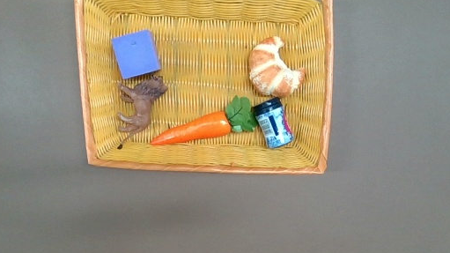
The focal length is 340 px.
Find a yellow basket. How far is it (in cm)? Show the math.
Location: (202, 159)
Edges: (80, 73), (331, 81)
Apparent size = √((331 − 80)² + (81 − 73)²) = 251 px
Physical size ≈ 39.4 cm
Depth = focal length × physical size / apparent size = 340 × 39.4 / 251 = 53.4 cm
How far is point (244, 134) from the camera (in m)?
0.600
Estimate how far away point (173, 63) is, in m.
0.581
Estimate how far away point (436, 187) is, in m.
0.621
